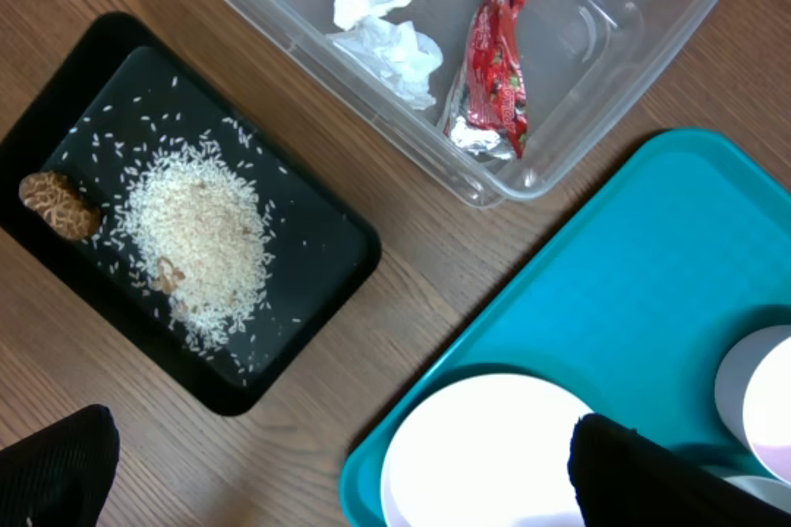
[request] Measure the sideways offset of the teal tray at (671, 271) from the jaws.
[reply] Right: 25.5 centimeters.
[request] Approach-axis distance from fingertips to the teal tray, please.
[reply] 26.0 centimeters.
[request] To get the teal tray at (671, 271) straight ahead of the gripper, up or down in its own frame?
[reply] Down.
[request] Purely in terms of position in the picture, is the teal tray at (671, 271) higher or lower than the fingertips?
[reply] Higher.
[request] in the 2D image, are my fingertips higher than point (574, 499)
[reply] Yes.
